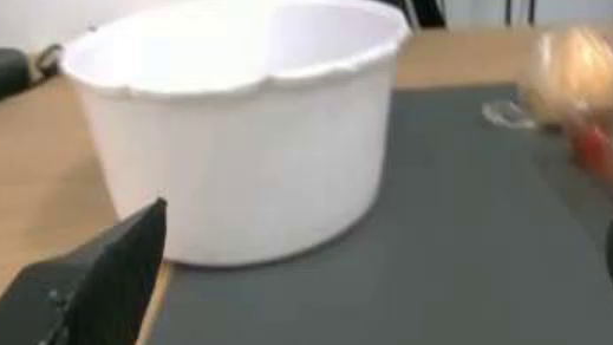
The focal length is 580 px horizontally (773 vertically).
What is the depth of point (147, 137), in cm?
32.8
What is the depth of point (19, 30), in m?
0.837
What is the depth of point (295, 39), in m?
0.494
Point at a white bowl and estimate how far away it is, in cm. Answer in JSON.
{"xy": [235, 109], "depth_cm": 31.8}
